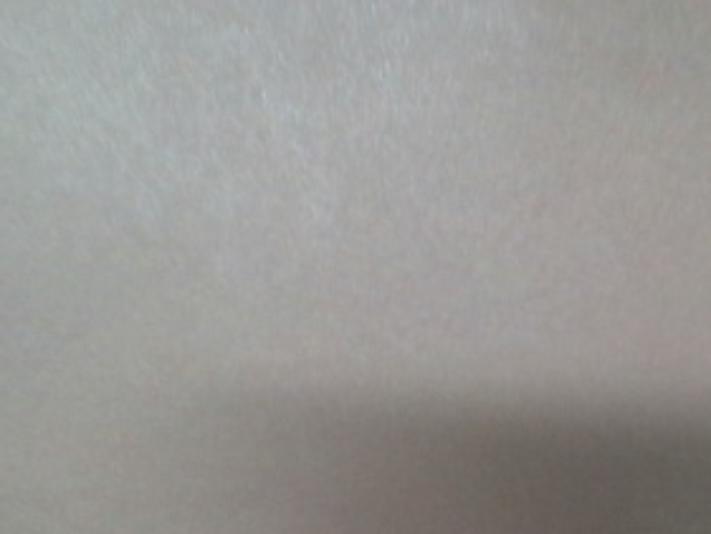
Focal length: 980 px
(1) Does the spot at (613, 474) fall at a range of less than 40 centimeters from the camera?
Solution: yes
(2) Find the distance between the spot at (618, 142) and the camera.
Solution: 17.0 centimeters
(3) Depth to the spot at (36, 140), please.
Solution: 18.5 centimeters
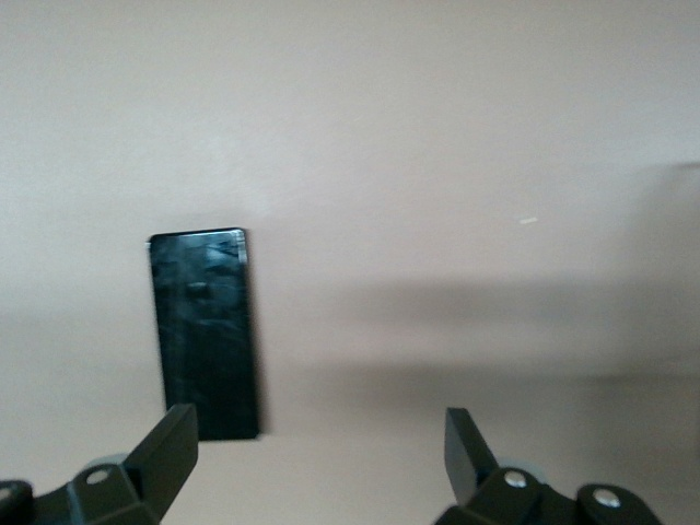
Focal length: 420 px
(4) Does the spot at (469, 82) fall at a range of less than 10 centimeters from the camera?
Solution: no
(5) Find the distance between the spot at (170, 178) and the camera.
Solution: 31.7 centimeters
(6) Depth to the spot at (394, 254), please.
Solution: 31.1 centimeters
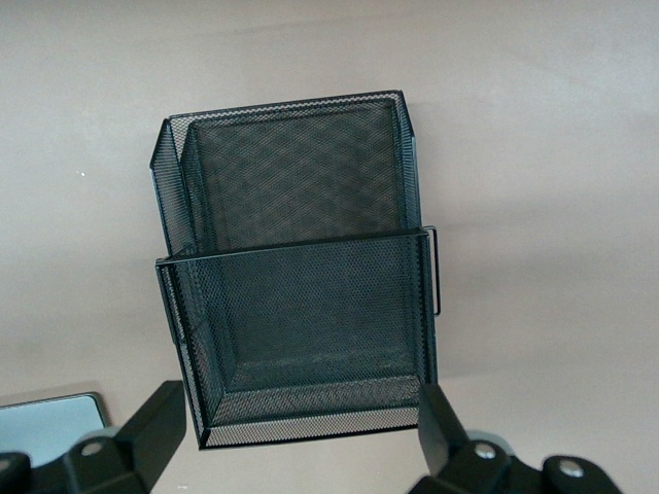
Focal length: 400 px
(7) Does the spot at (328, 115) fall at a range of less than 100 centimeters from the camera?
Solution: yes
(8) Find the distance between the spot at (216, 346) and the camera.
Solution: 48.3 centimeters
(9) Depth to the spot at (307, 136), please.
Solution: 47.8 centimeters
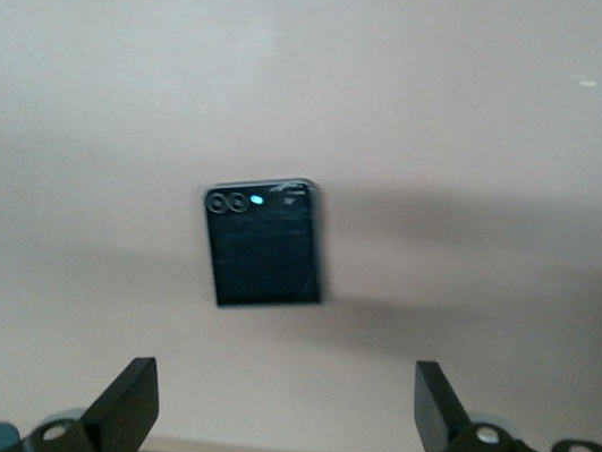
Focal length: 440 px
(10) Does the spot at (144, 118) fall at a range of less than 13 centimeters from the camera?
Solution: no
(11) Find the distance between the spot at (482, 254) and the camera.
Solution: 28.2 centimeters
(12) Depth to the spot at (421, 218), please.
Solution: 28.2 centimeters
